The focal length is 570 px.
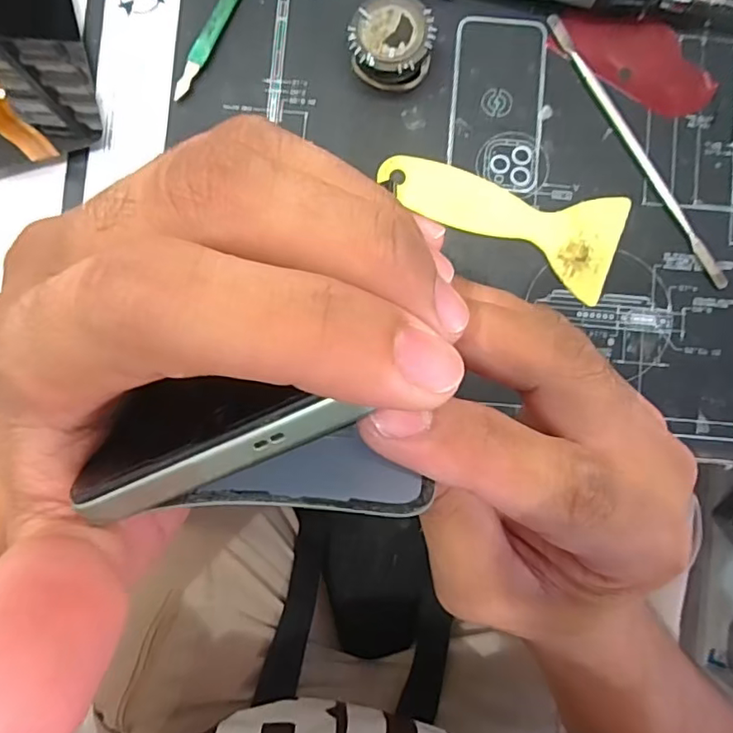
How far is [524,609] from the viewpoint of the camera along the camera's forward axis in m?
0.16

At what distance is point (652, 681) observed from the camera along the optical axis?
22.7 cm

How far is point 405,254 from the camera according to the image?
0.10m

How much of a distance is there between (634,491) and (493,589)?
47mm

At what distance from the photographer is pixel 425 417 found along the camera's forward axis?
0.12 m

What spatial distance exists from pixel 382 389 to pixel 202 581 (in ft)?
1.43

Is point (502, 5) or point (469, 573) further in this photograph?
point (502, 5)

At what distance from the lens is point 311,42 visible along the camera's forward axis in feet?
0.96

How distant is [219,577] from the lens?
0.47m

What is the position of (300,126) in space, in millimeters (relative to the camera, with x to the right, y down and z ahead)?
(-34, -123, 290)

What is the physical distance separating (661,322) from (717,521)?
3.017ft

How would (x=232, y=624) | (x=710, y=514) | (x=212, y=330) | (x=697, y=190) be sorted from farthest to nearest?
(x=710, y=514)
(x=232, y=624)
(x=697, y=190)
(x=212, y=330)

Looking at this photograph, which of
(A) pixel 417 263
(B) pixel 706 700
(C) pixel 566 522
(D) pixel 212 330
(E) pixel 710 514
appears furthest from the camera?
(E) pixel 710 514

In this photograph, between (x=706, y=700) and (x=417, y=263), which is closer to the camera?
(x=417, y=263)

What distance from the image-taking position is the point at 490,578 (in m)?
0.16

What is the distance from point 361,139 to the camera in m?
0.29

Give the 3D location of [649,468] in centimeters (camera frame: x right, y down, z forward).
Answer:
(7.7, 2.8, 15.3)

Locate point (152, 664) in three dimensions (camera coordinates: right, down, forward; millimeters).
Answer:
(-167, 233, 444)

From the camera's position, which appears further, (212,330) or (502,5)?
(502,5)

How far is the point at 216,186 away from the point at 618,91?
10.78 inches

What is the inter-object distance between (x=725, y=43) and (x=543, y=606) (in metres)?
0.29

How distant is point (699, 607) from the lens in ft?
3.35

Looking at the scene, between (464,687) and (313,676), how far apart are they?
0.12 metres
